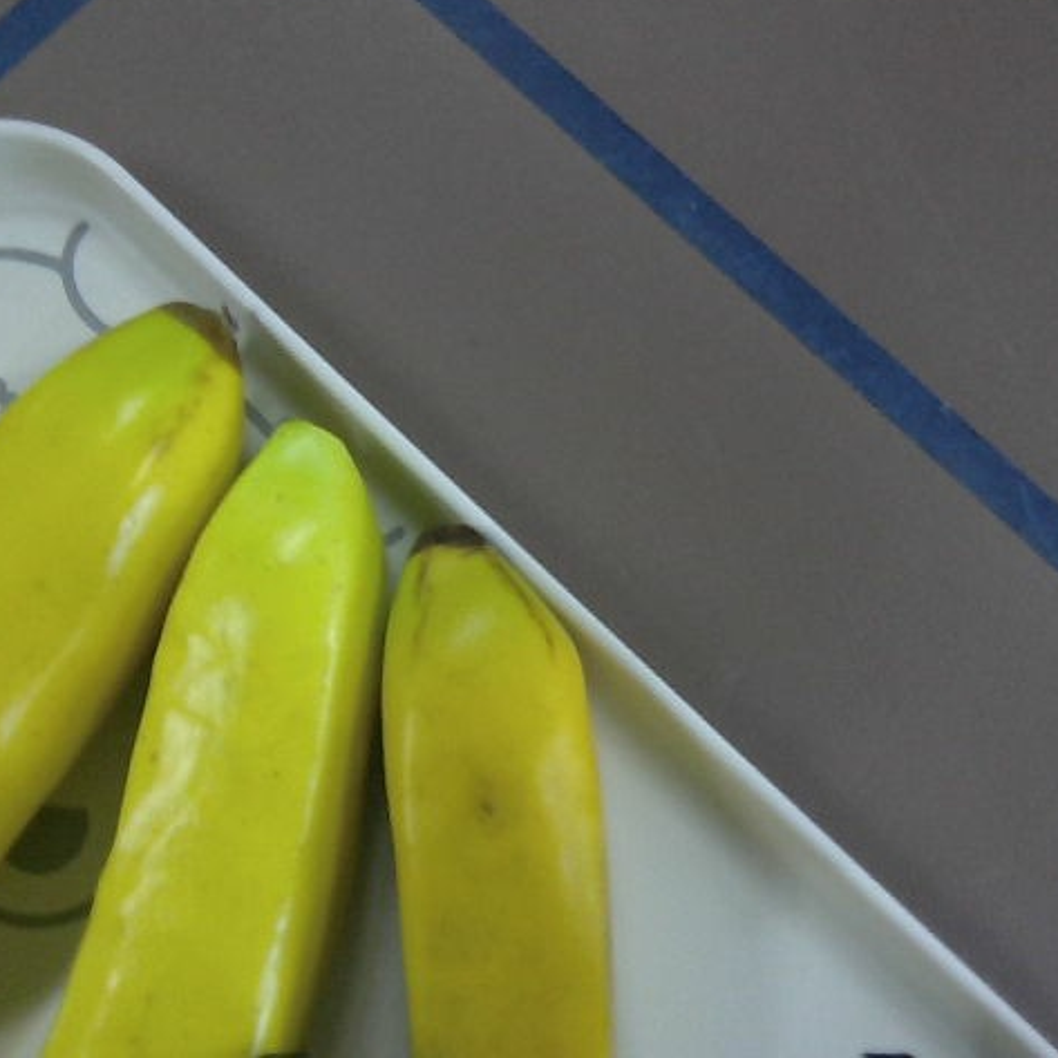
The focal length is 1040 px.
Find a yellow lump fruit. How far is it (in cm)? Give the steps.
Location: (233, 846)
Edges: (140, 729), (364, 791)
Size in pixels = sqrt((364 - 140)^2 + (791 - 729)^2) = 232 px
Physical size: about 3.5 cm
Distance from the camera = focal length * physical size / size in pixels = 1040 * 3.5 / 232 = 15.7 cm
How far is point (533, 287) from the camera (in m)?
0.197
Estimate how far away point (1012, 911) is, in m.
0.182
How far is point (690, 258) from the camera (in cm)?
19.8
